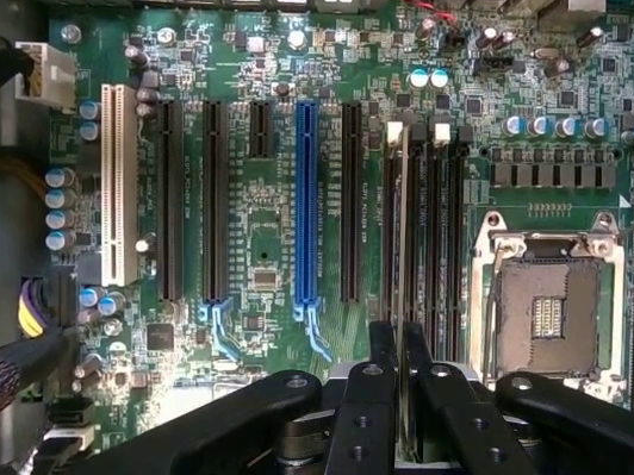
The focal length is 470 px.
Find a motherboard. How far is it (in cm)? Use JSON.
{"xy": [278, 182], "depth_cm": 21.6}
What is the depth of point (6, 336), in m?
0.193
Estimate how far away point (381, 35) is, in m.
0.217
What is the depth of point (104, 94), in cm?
19.5
